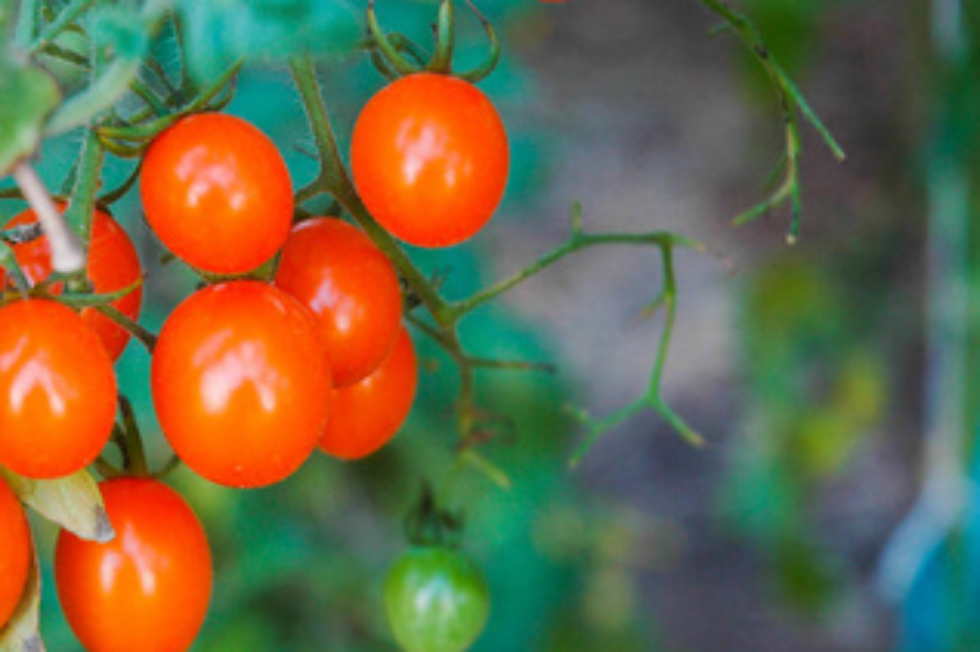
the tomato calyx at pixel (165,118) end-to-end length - 2.2 centimeters
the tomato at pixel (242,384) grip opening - 2.8 centimeters
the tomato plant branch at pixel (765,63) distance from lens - 29.2 centimeters
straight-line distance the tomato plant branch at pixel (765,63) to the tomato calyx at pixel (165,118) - 9.4 centimeters
